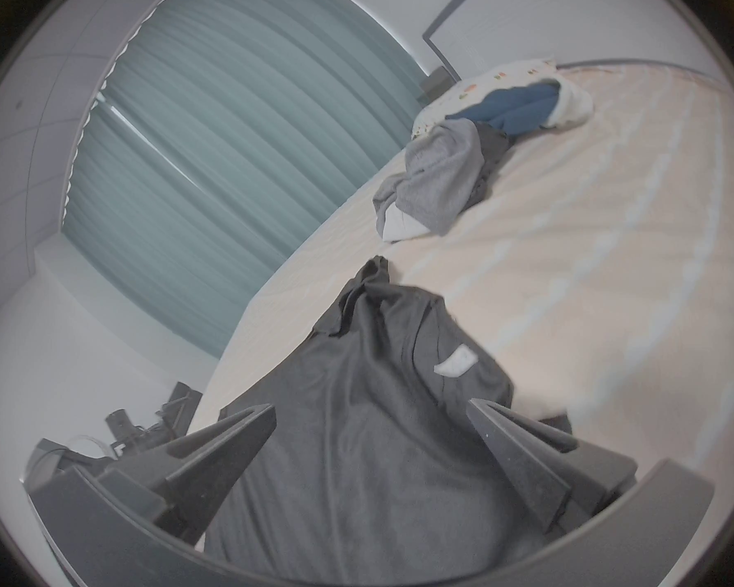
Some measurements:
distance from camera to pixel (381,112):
46.3 in.
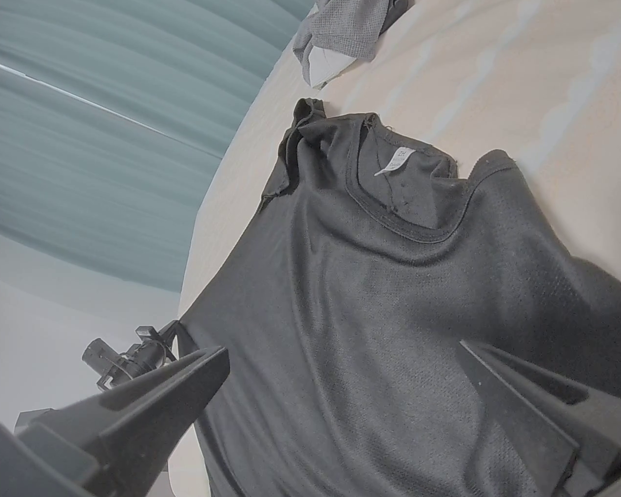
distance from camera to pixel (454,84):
5.8 in.
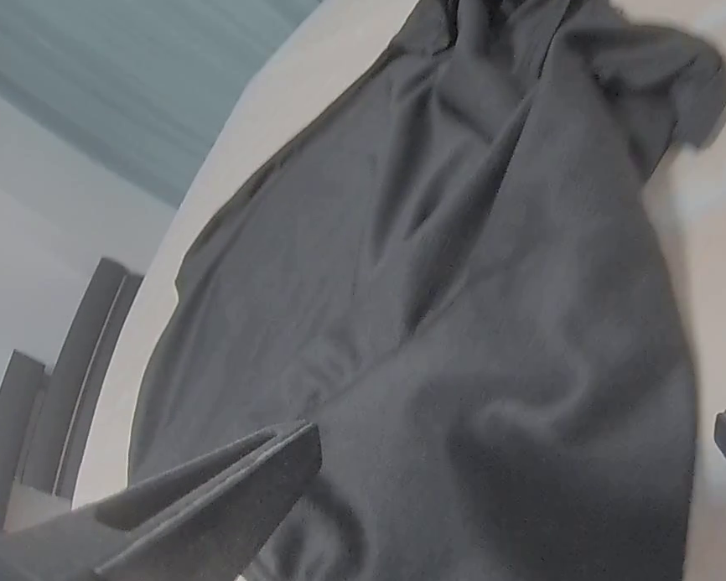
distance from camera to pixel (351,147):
13.0 in.
